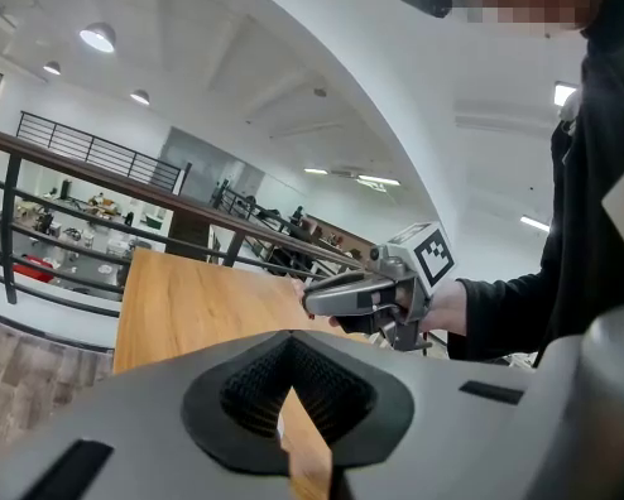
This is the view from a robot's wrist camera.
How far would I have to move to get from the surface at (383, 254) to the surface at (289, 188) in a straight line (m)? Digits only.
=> 6.19
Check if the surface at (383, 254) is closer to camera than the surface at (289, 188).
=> Yes.
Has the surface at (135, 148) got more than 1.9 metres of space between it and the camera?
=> Yes.
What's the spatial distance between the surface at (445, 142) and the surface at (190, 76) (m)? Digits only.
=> 5.40
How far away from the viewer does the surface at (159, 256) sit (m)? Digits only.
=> 0.61
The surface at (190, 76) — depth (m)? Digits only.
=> 3.01
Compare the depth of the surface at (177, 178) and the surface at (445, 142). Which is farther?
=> surface at (177, 178)
